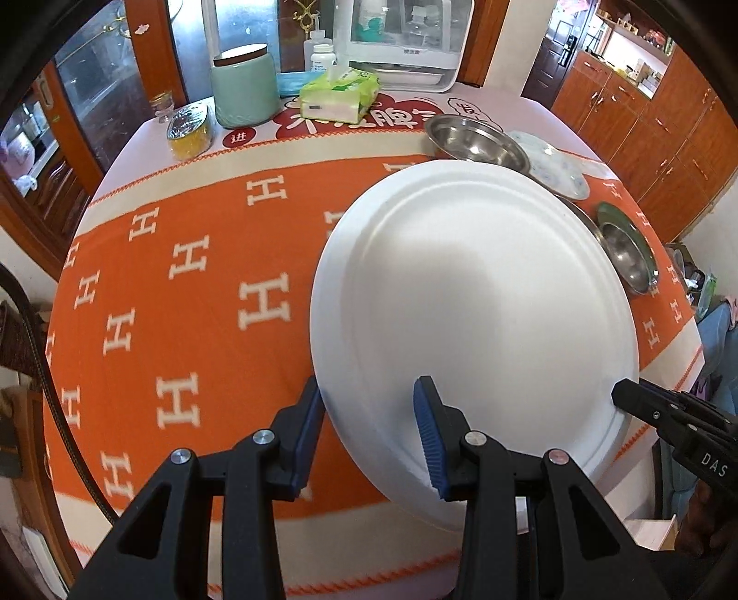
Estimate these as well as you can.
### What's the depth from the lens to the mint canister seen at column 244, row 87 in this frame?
29.6 cm.

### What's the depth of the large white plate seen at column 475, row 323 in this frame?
15.2 cm.

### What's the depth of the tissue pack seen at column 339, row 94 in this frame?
32.9 cm.

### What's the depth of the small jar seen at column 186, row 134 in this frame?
28.9 cm.

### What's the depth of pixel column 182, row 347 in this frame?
21.4 cm.

